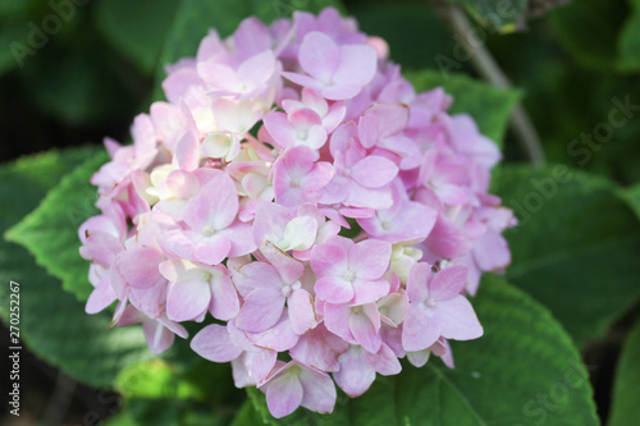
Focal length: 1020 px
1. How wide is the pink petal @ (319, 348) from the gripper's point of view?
1.7 centimeters
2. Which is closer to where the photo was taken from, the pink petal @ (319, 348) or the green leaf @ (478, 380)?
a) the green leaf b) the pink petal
b) the pink petal
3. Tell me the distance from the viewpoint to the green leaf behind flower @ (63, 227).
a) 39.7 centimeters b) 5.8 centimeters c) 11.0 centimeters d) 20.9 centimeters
a) 39.7 centimeters
